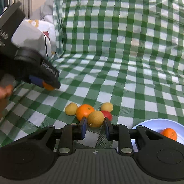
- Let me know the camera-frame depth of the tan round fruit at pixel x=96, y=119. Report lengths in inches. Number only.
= 5.2
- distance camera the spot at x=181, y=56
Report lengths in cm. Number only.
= 32.3
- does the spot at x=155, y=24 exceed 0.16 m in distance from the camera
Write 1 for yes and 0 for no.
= 1
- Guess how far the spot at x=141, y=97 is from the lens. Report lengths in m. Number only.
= 0.253
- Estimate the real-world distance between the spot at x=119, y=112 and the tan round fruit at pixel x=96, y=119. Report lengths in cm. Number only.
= 11.0
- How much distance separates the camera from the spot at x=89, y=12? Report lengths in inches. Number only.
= 14.5
